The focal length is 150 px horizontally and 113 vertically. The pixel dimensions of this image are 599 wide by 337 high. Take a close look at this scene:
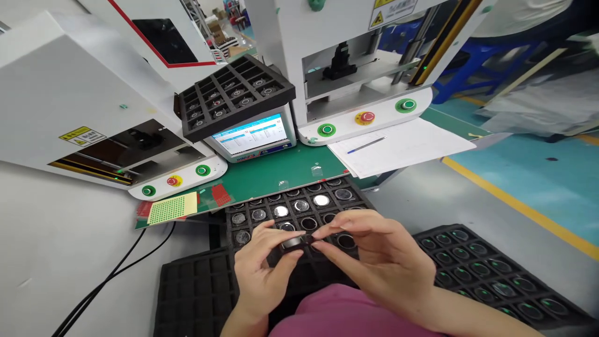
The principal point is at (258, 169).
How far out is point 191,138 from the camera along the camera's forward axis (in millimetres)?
396

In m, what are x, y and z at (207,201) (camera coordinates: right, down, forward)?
(-0.187, 0.159, 0.552)

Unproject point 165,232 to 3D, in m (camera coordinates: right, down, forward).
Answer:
(-0.450, 0.409, 0.731)

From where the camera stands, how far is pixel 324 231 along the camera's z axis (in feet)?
0.53

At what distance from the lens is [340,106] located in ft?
1.68

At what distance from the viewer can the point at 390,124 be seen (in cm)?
48.9

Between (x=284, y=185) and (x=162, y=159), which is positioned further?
(x=162, y=159)

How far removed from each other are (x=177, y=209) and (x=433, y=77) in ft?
3.17

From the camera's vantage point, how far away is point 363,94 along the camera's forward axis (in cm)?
51.2

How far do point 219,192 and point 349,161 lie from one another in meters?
0.47

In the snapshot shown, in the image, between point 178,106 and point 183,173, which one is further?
point 183,173

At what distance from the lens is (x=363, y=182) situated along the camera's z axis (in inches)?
35.13

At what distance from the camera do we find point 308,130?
0.51 m

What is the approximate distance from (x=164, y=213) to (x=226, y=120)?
0.53m

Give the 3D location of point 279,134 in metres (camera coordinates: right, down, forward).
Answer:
(0.071, -0.150, 0.499)

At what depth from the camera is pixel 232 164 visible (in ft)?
2.06

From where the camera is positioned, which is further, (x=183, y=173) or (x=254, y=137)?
(x=183, y=173)

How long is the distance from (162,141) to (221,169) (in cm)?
27.2

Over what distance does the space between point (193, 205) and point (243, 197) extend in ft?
0.67

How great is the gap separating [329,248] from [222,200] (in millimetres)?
435

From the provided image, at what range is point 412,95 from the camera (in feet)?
1.49
